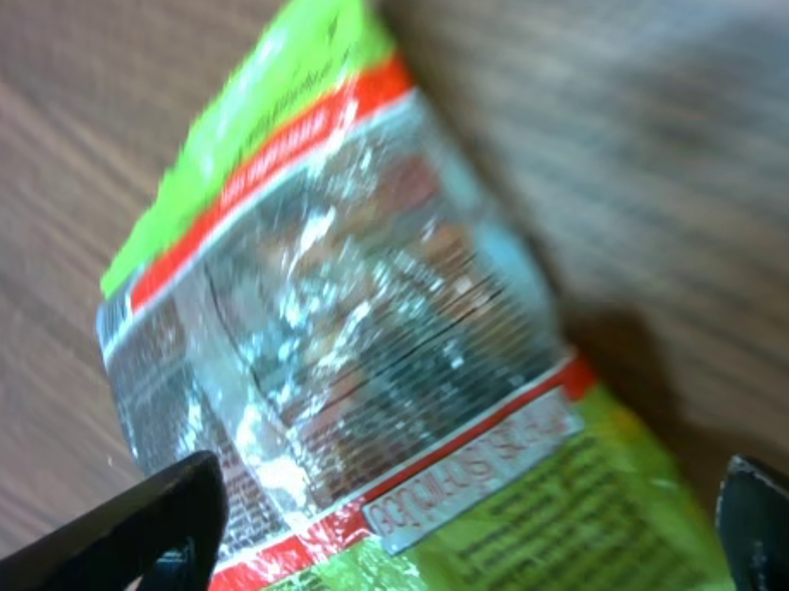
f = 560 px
offset from gripper axis to the bag at (353, 351) = 2.5 cm to the left; 0.6 cm up.
forward reach from fingertips to the bag at (353, 351) = 3.2 cm.
